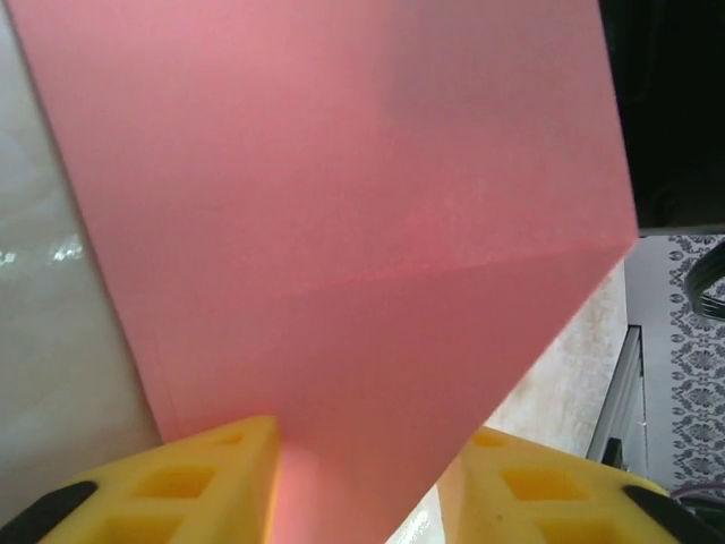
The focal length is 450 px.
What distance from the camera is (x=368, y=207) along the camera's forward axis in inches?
2.99

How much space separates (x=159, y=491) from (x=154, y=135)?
0.059 m

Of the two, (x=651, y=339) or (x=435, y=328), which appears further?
(x=651, y=339)

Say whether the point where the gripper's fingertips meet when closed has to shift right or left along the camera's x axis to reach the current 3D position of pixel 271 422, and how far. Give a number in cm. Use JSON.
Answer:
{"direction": "left", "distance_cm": 1.7}

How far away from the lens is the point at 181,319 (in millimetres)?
84

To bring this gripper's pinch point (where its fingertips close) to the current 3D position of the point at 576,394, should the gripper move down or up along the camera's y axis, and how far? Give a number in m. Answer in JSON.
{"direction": "down", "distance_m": 0.060}

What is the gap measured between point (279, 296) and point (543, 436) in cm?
26.5

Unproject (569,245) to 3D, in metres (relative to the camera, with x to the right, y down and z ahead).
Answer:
(0.035, -0.005, 0.074)

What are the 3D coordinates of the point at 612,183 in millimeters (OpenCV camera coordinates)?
(40, -15, 70)

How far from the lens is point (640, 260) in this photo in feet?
1.901

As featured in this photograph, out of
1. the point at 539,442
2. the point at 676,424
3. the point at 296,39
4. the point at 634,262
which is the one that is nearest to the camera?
the point at 296,39

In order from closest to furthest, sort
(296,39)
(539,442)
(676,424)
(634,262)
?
1. (296,39)
2. (539,442)
3. (634,262)
4. (676,424)

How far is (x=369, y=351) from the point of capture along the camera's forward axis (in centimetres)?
8.2

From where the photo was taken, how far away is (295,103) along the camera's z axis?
7.3 cm

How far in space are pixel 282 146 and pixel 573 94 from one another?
0.047 meters

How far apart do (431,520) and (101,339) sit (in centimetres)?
15.0

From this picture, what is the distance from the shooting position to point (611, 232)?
72 mm

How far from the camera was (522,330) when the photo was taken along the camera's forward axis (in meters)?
0.079

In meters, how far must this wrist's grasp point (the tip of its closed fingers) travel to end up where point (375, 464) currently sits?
0.006

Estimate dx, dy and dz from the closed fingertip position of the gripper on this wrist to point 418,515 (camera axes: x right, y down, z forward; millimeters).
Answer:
(23, 57, 76)

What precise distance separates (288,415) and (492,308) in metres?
0.044

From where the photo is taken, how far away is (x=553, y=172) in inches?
2.77

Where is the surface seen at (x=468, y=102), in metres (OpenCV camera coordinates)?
(0.017, -0.027, 0.068)

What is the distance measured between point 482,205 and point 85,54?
0.236 ft

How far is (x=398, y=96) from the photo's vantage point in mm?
69

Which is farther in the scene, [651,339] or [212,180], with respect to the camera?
[651,339]

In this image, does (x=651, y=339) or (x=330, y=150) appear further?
(x=651, y=339)
